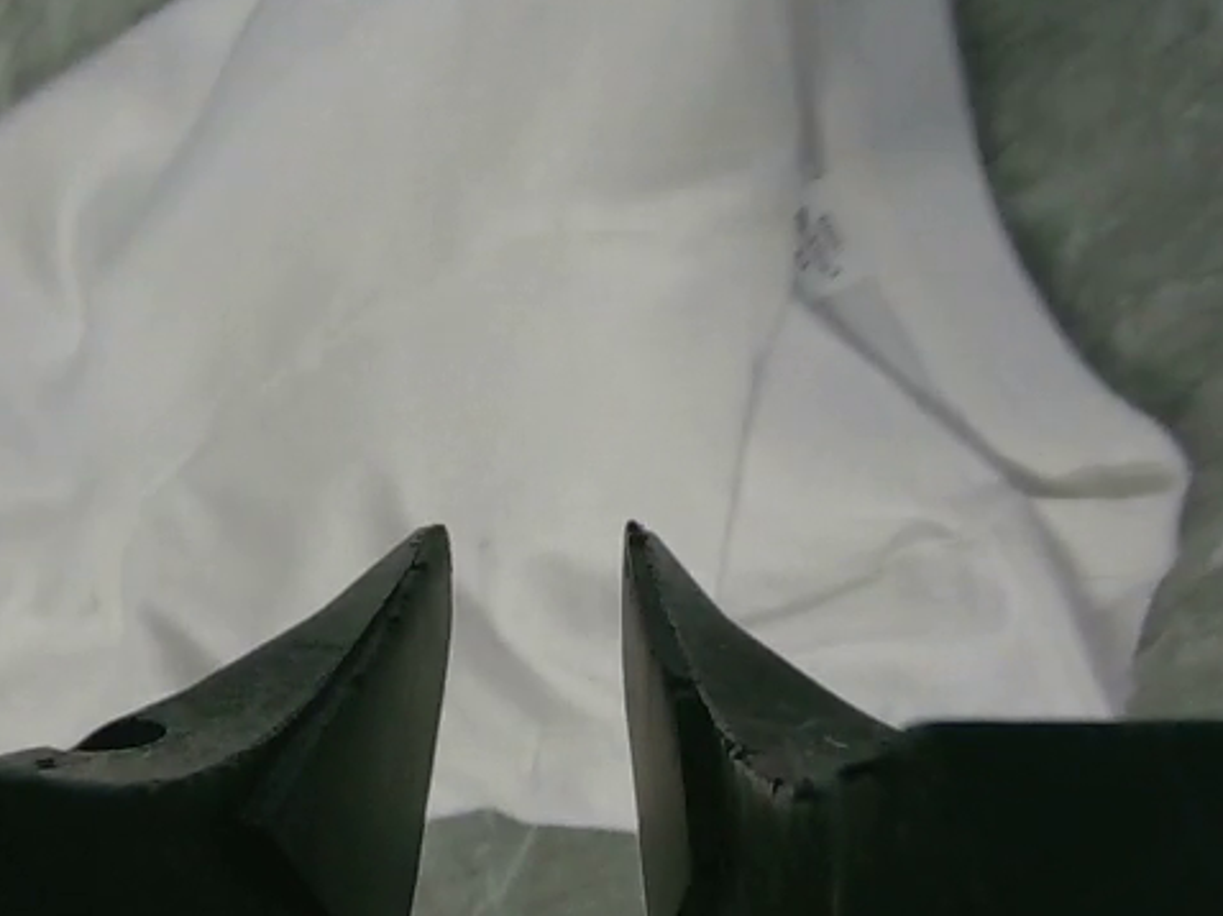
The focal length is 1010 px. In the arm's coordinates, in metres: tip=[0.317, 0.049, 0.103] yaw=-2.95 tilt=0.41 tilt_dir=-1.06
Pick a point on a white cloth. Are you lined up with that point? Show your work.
White cloth: pixel (402, 236)
Spot straight below the gripper: (602, 319)
Offset right in the picture ≈ -0.045 m
Offset up in the picture ≈ 0.018 m
Picture right, in the arm's axes = (cos(yaw), sin(yaw)) = (cos(-2.95), sin(-2.95)) = (-0.982, -0.190)
Picture up, in the arm's axes = (-sin(yaw), cos(yaw)) = (0.190, -0.982)
Move = offset right × picture right + offset up × picture up = -0.045 × (-0.982, -0.190) + 0.018 × (0.190, -0.982) = (0.048, -0.009) m
Target = tip + move = (0.317, 0.049) + (0.048, -0.009) = (0.365, 0.040) m
Distance to move = √(0.048² + (-0.009)²) = 0.049 m
Lined up (within 0.02 m)? 0.049 ≥ 0.02, so no
